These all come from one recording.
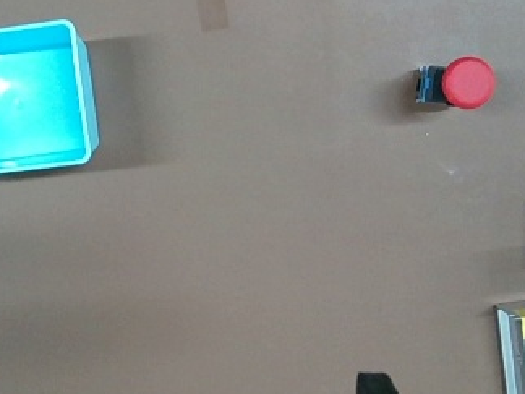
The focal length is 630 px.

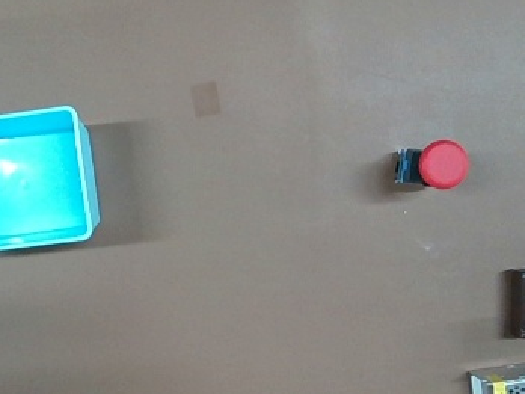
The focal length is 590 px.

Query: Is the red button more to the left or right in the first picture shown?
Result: right
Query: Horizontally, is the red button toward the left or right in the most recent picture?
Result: right
